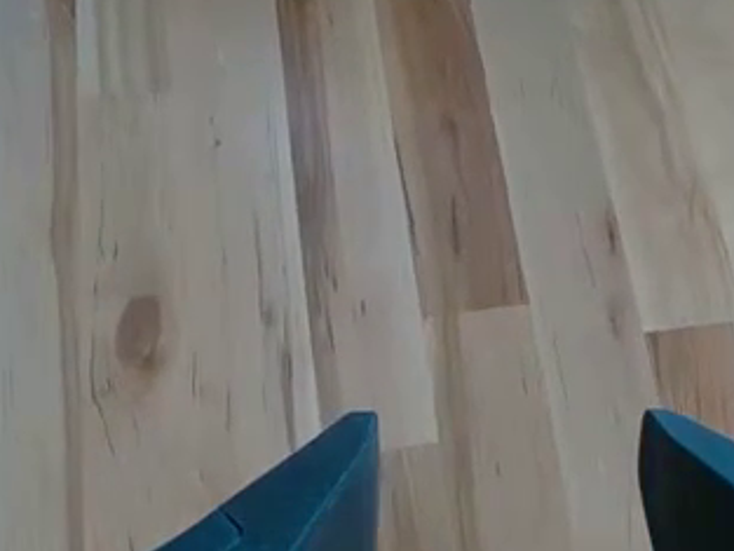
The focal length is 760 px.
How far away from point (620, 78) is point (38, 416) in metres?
0.278

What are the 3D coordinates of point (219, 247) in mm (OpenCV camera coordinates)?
(-58, -11, 316)

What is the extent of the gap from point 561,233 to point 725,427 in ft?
0.333

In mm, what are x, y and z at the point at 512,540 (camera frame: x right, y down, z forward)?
(54, 98, 271)

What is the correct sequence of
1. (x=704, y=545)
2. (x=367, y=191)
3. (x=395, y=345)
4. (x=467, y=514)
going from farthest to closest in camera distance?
(x=367, y=191) > (x=395, y=345) > (x=467, y=514) > (x=704, y=545)

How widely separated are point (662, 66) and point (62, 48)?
266 mm

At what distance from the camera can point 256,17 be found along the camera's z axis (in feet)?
1.159

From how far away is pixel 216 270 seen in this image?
312 millimetres

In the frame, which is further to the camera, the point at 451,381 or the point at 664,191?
the point at 664,191

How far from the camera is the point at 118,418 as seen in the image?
294 mm

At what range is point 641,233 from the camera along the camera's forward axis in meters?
0.310

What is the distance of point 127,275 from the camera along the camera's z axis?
31.4 centimetres

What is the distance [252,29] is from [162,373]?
15.9 centimetres

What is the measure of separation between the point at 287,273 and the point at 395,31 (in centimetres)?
12.4

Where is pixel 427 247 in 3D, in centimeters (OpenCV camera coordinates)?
(2.6, -1.1, 31.2)

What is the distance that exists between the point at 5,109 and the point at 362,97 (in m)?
0.151

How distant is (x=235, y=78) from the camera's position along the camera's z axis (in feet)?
1.125

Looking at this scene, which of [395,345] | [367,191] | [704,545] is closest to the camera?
[704,545]

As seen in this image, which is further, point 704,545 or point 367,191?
point 367,191

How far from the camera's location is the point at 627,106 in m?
0.330

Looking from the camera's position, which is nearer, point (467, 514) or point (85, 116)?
point (467, 514)

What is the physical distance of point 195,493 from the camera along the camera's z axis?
28.3cm

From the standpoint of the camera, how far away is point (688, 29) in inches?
13.51
